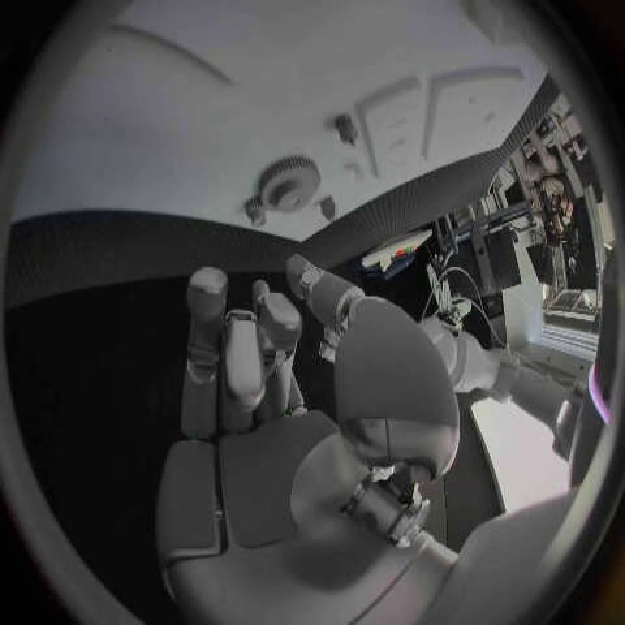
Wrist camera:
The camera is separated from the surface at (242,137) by 9 centimetres.
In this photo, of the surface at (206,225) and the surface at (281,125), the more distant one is the surface at (206,225).
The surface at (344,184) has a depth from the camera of 19 centimetres.
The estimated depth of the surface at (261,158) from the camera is 12 centimetres.
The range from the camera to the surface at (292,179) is 14 centimetres.
